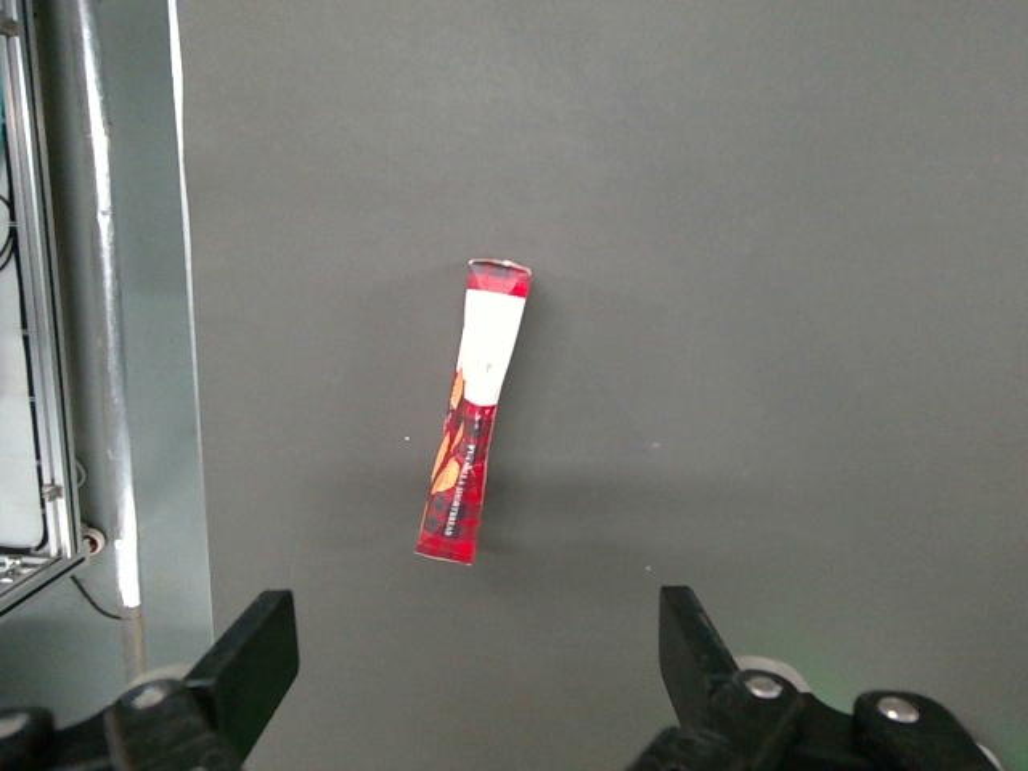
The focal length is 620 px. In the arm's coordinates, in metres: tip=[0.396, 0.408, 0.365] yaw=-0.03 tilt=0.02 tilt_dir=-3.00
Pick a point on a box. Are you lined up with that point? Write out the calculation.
Box: pixel (474, 412)
Where the gripper would land: (512, 383)
Gap right in the picture ≈ -0.022 m
Gap up in the picture ≈ -0.003 m
Picture right, in the arm's axes = (cos(yaw), sin(yaw)) = (cos(-0.03), sin(-0.03)) = (1.000, -0.030)
Picture up, in the arm's axes = (-sin(yaw), cos(yaw)) = (0.030, 1.000)
Move = gap right × picture right + gap up × picture up = -0.022 × (1.000, -0.030) + (-0.003) × (0.030, 1.000) = (-0.022, -0.002) m
New position = tip + move = (0.396, 0.408) + (-0.022, -0.002) = (0.374, 0.406) m
Distance to move = √((-0.022)² + (-0.002)²) = 0.022 m
Lined up (within 0.02 m)? 0.022 ≥ 0.02, so no
